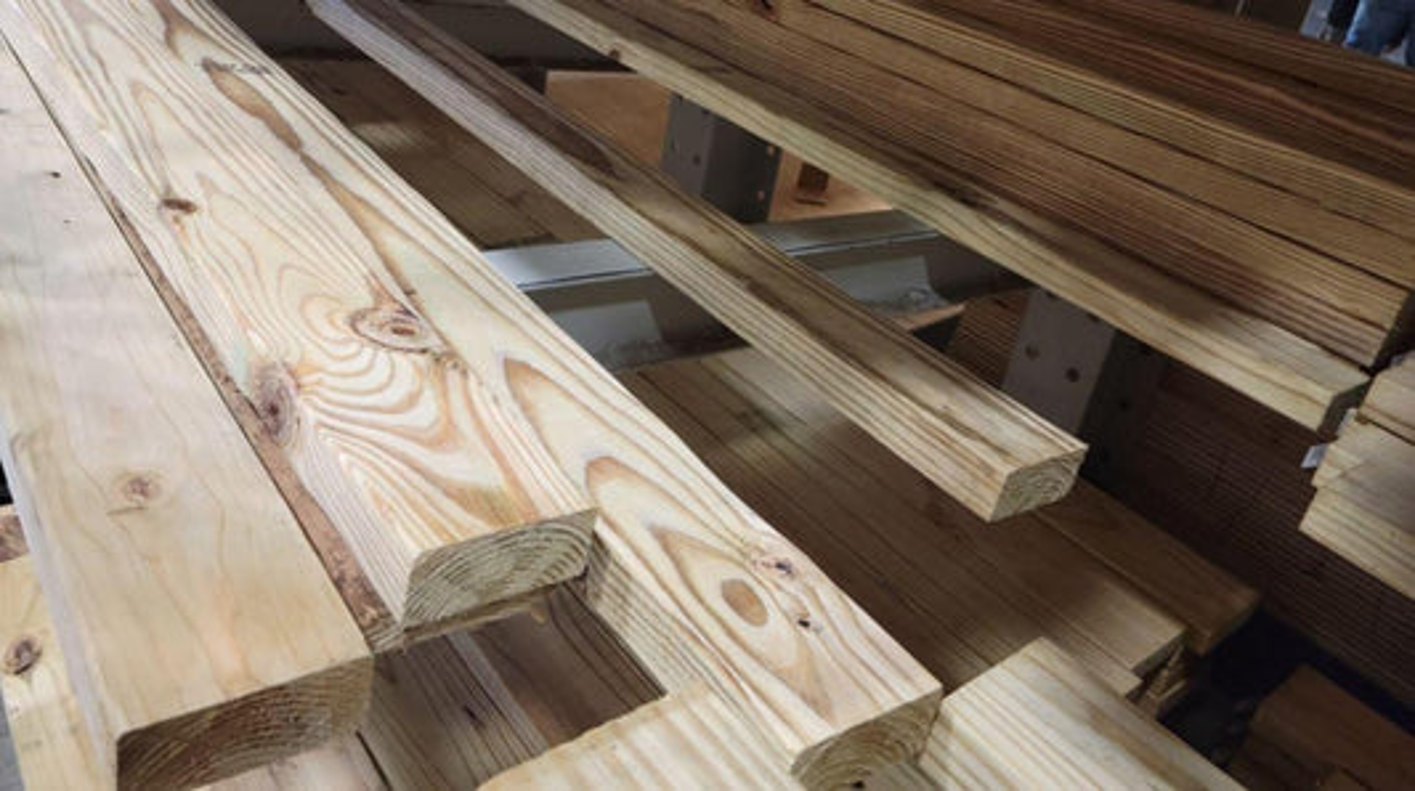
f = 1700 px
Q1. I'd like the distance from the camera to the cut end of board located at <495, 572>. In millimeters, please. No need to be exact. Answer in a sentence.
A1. The estimated depth of the cut end of board located at <495, 572> from the camera is 741 mm.

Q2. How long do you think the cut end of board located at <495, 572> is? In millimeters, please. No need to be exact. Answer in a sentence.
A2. The actual length of the cut end of board located at <495, 572> is close to 89 mm.

